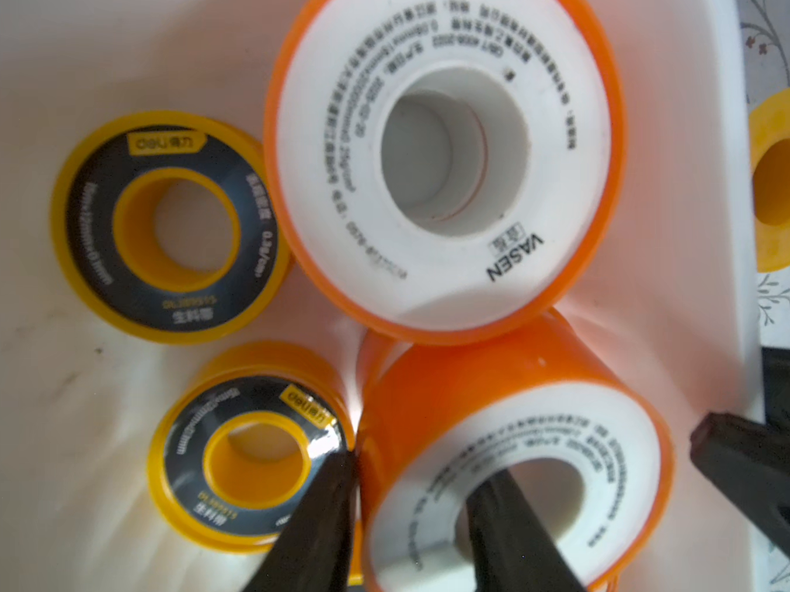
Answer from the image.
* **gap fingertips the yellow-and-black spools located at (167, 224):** 8.9 centimeters.
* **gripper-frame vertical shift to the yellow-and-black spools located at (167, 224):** 4.6 centimeters up.
